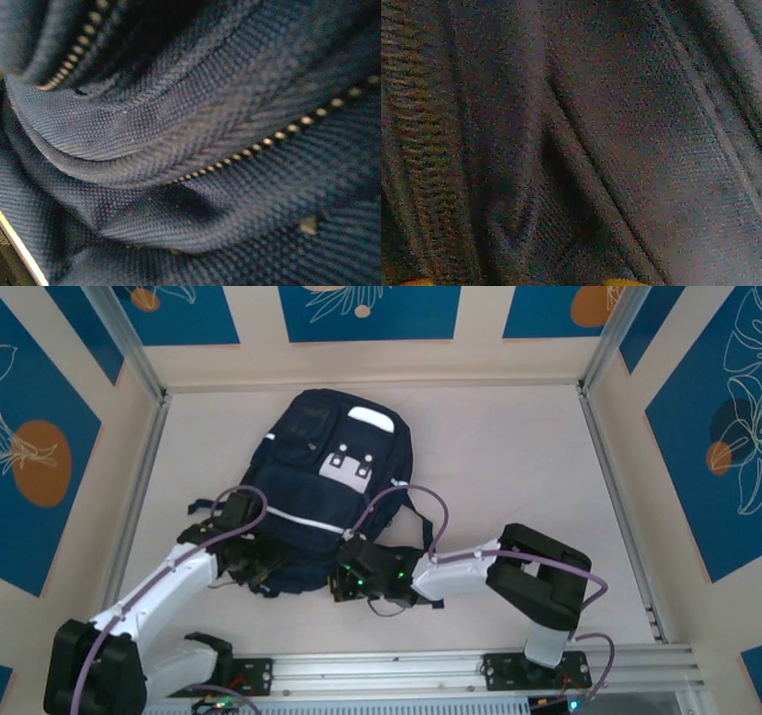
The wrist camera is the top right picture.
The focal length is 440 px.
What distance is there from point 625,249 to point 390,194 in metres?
0.052

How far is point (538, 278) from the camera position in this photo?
8.1 centimetres

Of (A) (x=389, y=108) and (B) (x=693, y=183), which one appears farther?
(B) (x=693, y=183)

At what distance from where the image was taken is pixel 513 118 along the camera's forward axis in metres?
0.072

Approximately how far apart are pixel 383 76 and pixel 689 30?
0.063 metres

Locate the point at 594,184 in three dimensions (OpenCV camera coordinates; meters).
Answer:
(0.004, 0.008, 0.090)

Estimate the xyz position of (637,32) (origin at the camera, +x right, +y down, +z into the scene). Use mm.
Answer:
(13, -23, 92)

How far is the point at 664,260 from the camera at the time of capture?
105mm

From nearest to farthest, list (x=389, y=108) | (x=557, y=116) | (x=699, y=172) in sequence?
(x=389, y=108)
(x=557, y=116)
(x=699, y=172)

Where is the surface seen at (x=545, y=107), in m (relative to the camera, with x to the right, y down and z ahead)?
(-0.005, -0.007, 0.082)

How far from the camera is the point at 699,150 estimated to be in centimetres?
10.3

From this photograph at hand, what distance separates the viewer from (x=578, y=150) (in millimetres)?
88

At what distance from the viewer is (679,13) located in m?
0.093

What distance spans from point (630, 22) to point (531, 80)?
0.030 m

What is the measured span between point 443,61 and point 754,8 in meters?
0.067

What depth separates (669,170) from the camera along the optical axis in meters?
0.102

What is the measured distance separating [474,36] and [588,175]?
0.123ft

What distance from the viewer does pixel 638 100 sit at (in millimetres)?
95

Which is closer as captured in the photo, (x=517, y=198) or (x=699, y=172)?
(x=517, y=198)

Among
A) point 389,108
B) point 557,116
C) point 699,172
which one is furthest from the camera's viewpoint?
point 699,172

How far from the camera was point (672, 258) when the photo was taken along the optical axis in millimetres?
107

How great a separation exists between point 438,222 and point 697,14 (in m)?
0.066

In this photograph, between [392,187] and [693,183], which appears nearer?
[392,187]
